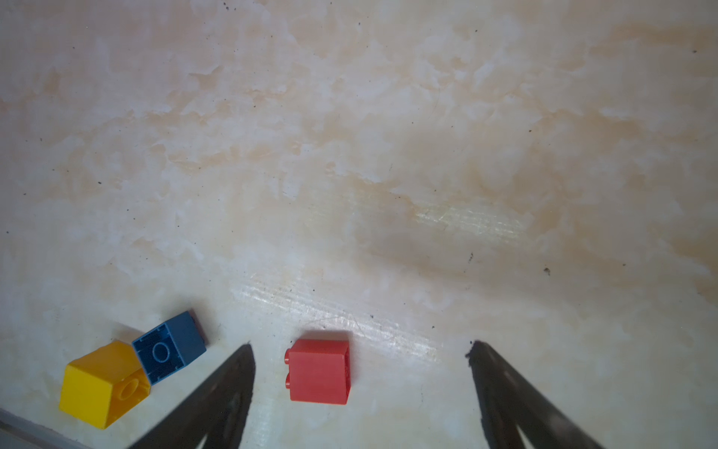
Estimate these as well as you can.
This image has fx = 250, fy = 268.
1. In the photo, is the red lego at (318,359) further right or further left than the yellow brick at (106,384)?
right
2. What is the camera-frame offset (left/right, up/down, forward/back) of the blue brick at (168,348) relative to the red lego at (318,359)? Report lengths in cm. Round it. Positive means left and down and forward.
[+10, +0, +1]
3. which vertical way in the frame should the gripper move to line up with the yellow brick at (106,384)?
down
